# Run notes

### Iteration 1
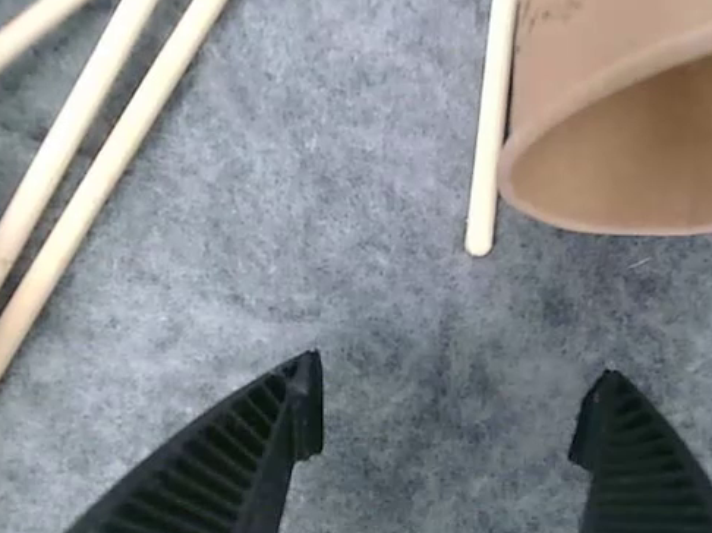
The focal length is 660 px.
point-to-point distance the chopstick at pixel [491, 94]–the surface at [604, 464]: 8.0 centimetres

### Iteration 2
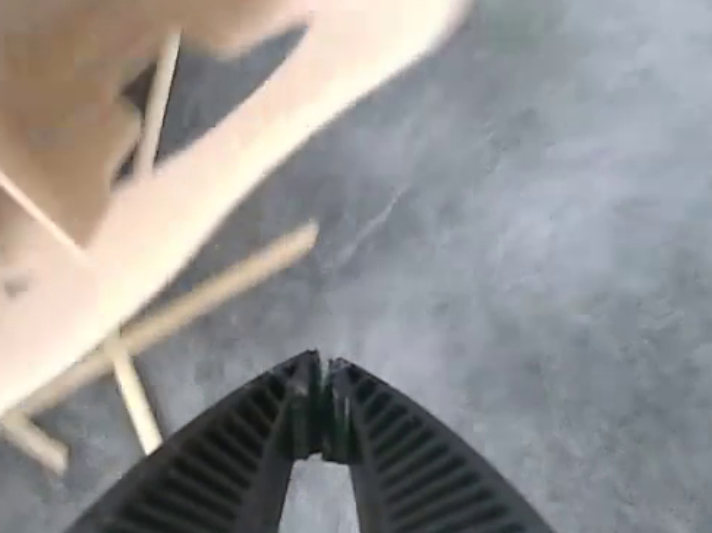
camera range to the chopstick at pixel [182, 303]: 21.7 centimetres

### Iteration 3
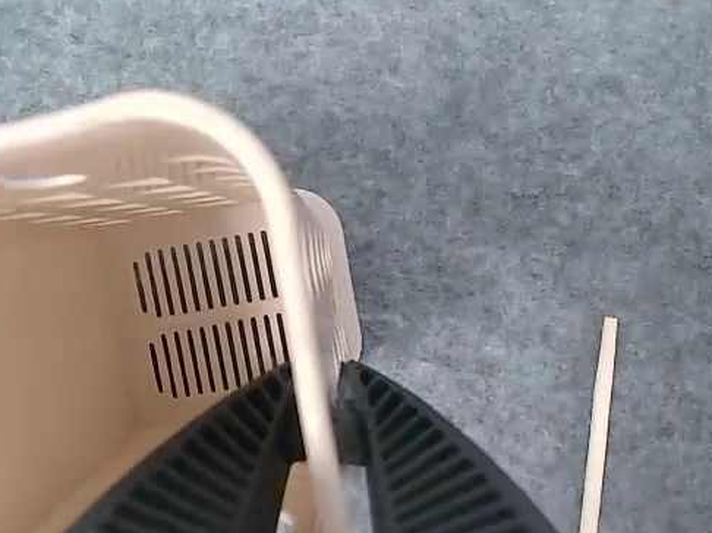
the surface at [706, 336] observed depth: 23.1 centimetres

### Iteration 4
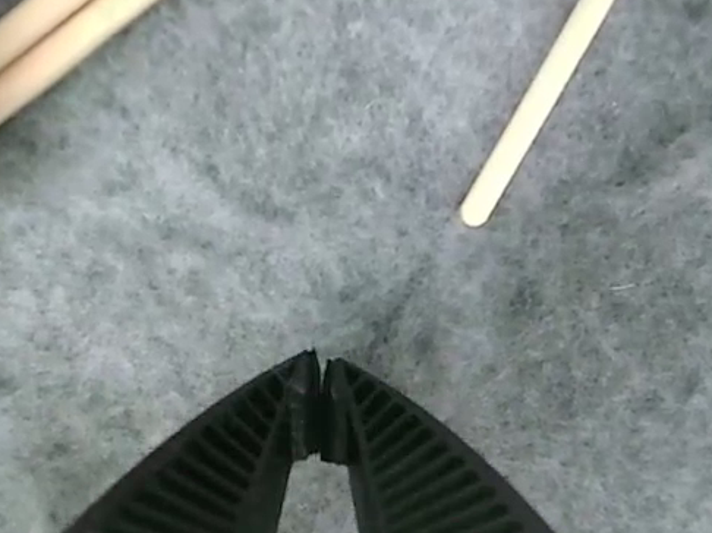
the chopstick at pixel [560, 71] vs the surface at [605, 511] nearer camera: the chopstick at pixel [560, 71]
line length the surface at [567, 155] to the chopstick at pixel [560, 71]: 1.6 centimetres
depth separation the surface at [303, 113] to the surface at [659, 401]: 2.2 centimetres
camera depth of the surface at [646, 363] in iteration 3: 23.2 centimetres
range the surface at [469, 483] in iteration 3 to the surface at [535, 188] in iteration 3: 16.3 centimetres
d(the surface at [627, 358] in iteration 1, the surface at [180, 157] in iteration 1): 10.4 centimetres
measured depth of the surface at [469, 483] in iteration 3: 9.6 centimetres
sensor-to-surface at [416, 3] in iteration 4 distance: 12.0 centimetres
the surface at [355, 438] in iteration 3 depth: 11.7 centimetres
